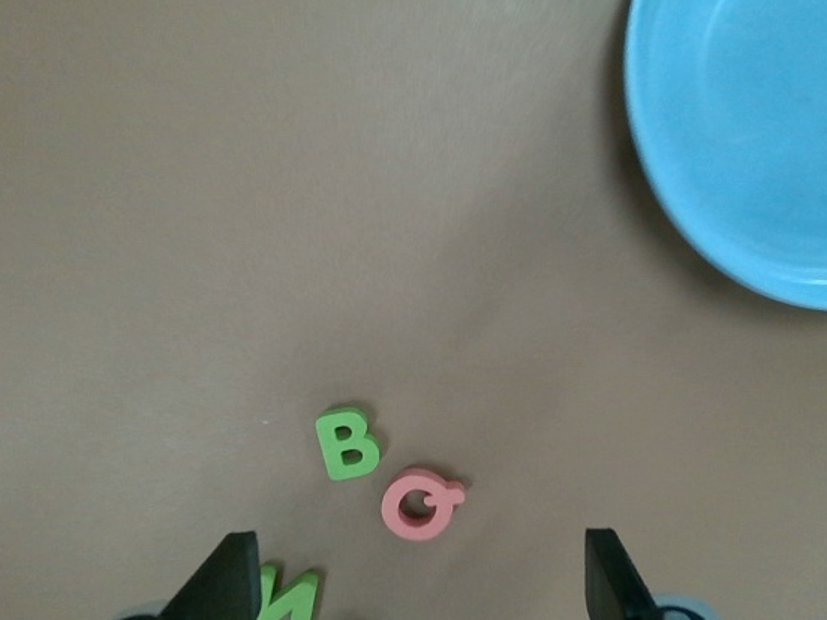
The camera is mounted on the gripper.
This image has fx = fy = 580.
For the green foam letter at pixel (x=352, y=453), the width is 2.3 cm.
From the viewpoint of this photo, the green foam letter at pixel (x=352, y=453) is 26.7 cm away.
The longest visible dimension of the green foam letter at pixel (x=352, y=453) is 3.3 cm.
The distance separating the green foam letter at pixel (x=352, y=453) and the blue plate at pixel (x=781, y=86) is roughly 24.5 cm.
